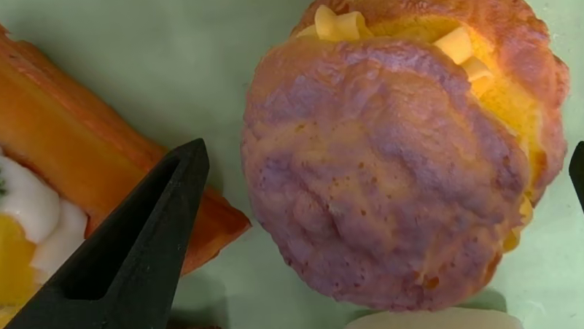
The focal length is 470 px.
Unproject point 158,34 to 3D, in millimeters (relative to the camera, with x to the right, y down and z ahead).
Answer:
(-37, -36, 139)

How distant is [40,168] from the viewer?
113 mm

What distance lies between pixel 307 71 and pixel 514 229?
5.0cm

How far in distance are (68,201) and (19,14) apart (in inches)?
2.48

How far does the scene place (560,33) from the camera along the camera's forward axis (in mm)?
121

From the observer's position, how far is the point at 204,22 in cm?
13.6

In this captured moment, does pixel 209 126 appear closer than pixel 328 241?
No

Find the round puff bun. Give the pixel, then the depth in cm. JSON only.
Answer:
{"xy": [405, 138], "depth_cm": 7.9}

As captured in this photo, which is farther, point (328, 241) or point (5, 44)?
point (5, 44)

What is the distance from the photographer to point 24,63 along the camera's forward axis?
0.12 metres

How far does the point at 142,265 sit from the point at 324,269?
32mm

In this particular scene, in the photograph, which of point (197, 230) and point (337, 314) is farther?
point (337, 314)

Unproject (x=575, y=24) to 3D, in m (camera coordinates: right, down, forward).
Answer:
(0.076, -0.038, 0.119)

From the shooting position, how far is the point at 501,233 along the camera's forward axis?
3.37 inches

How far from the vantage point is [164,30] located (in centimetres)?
13.8

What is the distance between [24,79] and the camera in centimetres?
12.0

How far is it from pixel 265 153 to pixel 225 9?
0.06 meters

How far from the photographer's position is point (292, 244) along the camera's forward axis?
8.9 centimetres
